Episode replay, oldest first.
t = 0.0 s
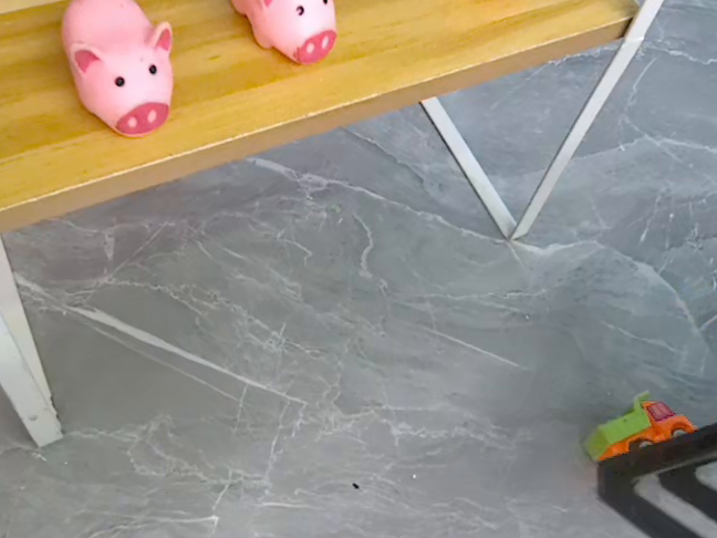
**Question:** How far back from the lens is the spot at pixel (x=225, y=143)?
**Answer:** 25.3 cm or so.

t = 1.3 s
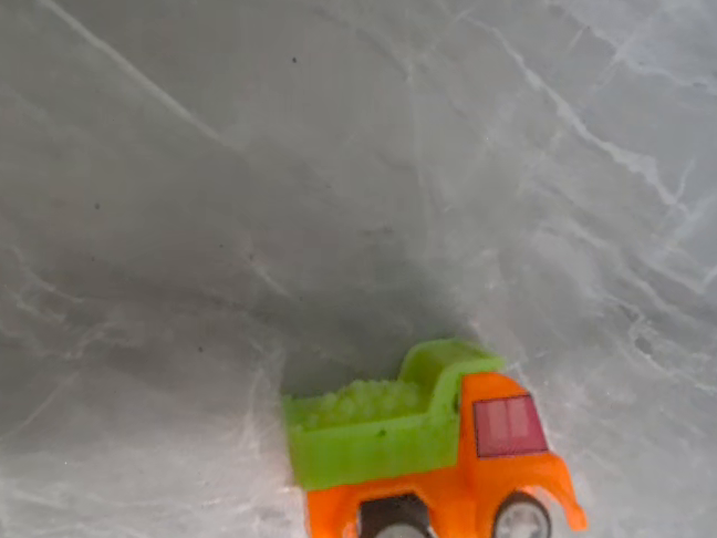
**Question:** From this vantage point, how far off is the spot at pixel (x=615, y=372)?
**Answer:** Its depth is about 15.7 cm.

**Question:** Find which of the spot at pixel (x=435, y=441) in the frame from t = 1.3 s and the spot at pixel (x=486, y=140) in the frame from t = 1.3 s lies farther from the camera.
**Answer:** It would be the spot at pixel (x=486, y=140) in the frame from t = 1.3 s.

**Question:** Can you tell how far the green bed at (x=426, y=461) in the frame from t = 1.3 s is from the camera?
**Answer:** Somewhere near 12.4 cm.

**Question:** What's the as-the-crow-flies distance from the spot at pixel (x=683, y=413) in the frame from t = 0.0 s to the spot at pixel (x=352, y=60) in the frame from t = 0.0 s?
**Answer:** The distance is about 27.3 cm.

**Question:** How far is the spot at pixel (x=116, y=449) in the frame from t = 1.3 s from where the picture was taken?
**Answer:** I'd say 13.8 cm.

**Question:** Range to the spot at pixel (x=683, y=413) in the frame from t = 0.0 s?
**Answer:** 41.8 cm from the camera.

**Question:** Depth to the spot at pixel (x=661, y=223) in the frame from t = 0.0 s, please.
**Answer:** Depth: 48.4 cm.

